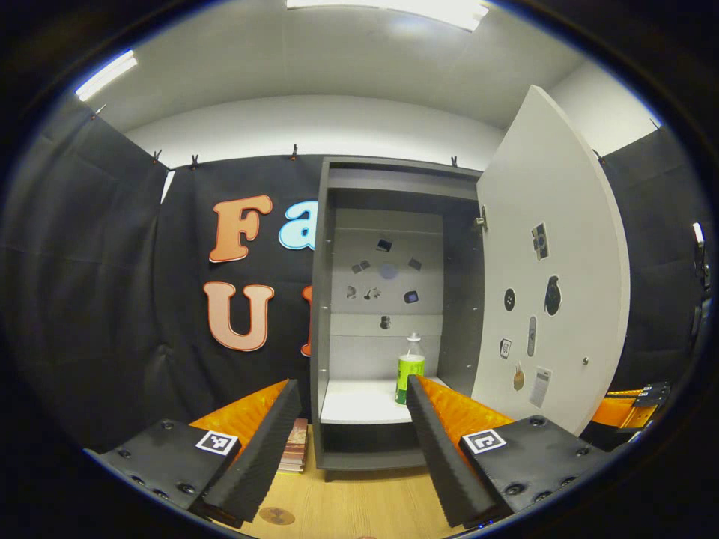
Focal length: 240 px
Input: Roughly how far is the spot at pixel <216, 357> from the spot at pixel <217, 419> in the actual scene?
Output: About 997 mm
Input: What's the distance from my viewpoint to the spot at pixel <525, 358>?
Output: About 304 mm
Input: what is distance between the spot at pixel <338, 396> and the spot at pixel <218, 317>
Output: About 628 mm
Input: How far away from the viewer does the spot at pixel <546, 250> sit?
Output: About 286 mm
Input: What's the length of the vector from the spot at pixel <546, 250> to the spot at pixel <509, 343>?
Output: About 203 mm
Input: Estimate depth: the spot at pixel <338, 396>.
Output: About 556 mm
